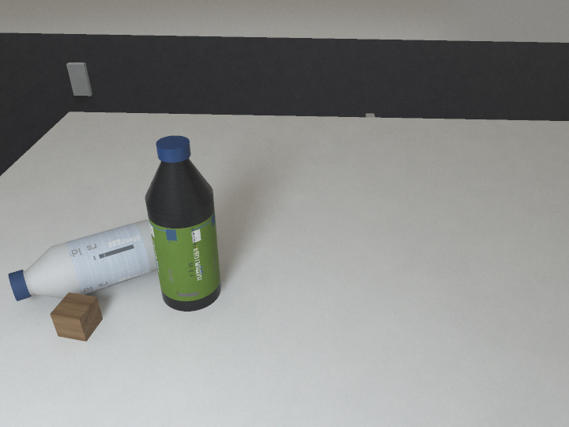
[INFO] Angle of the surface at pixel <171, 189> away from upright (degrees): 29 deg
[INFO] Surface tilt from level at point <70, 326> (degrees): 90 deg
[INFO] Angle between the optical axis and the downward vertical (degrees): 57 deg
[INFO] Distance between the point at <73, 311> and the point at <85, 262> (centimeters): 6 cm
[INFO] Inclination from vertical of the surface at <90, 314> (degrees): 0 deg
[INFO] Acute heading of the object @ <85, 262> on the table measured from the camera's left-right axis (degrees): 31 deg
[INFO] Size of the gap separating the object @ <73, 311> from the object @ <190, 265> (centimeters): 6 cm
